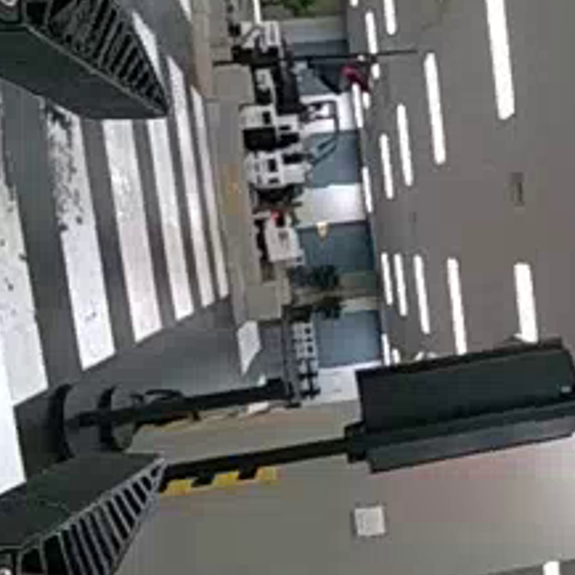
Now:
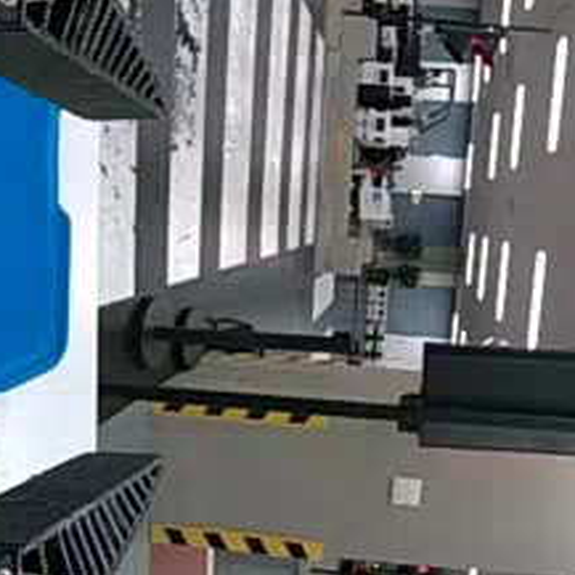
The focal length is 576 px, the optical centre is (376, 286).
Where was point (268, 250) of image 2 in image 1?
[183, 310]
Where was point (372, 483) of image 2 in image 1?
[334, 522]
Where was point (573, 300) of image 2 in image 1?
[490, 299]
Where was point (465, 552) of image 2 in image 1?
[440, 564]
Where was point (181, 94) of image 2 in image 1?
[61, 172]
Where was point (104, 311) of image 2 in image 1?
[20, 410]
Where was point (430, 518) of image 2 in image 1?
[399, 541]
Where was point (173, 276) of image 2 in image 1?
[87, 358]
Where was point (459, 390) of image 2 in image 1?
[398, 410]
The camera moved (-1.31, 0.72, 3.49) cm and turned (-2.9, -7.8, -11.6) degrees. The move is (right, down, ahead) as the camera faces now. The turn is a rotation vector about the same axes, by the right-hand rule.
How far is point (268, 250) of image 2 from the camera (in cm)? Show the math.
Same point in image 1: (183, 310)
Lens distortion: small
With the camera's turn undone = (183, 310) rotated by (2.9, 7.8, 11.6) degrees = (268, 250)
Shift in x = 268 - 268 = 0 px, too small to triangulate
Depth by eye ≈ 454.9 cm
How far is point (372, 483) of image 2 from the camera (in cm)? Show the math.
Same point in image 1: (334, 522)
Lens distortion: small
With the camera's turn undone = (334, 522) rotated by (2.9, 7.8, 11.6) degrees = (369, 482)
Shift in x = 369 - 372 = -3 px, too small to triangulate
Depth by eye ≈ 253.3 cm
